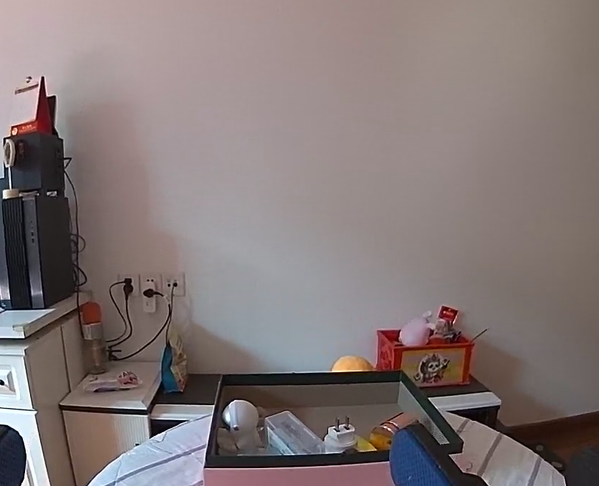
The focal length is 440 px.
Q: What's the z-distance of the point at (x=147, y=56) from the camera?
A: 1.55 metres
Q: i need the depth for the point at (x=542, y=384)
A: 1.80 metres
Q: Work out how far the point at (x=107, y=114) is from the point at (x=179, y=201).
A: 0.45 metres
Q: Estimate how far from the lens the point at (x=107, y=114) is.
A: 1.53 metres
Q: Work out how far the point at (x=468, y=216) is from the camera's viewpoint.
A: 1.71 metres
